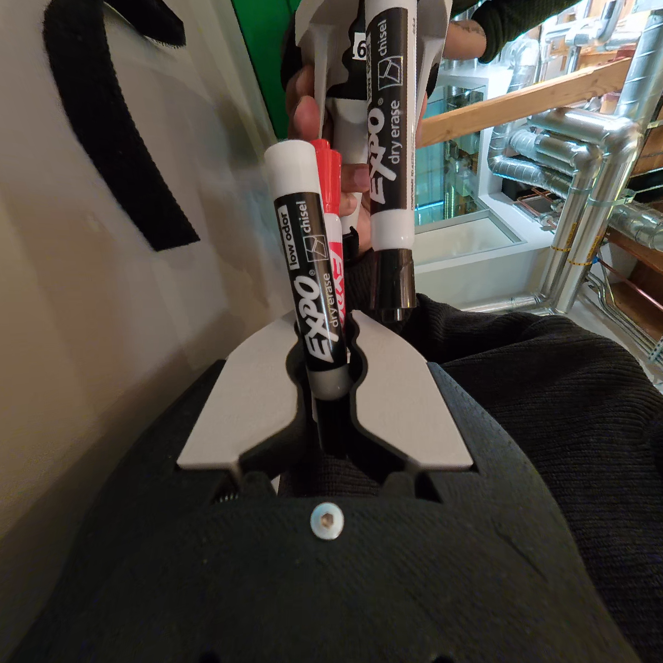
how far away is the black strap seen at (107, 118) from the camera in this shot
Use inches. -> 3.3
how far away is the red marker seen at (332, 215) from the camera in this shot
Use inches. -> 4.3
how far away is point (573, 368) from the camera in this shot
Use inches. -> 12.1
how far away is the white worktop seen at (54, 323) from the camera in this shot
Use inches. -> 2.9
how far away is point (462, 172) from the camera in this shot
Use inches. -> 182.4
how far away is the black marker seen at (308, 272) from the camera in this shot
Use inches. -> 3.9
